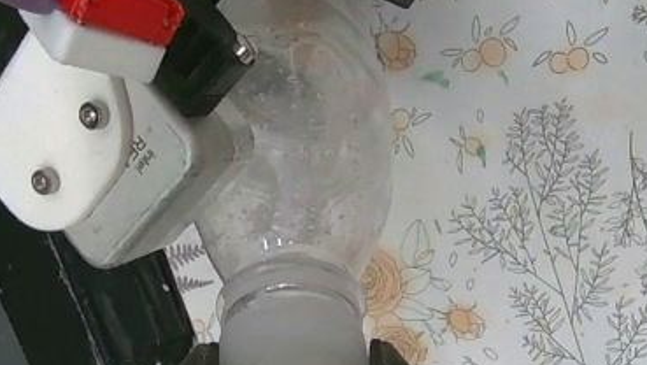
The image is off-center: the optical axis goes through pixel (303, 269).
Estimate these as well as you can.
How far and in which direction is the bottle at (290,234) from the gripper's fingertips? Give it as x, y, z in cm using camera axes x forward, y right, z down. (2.4, -0.2, -2.8)
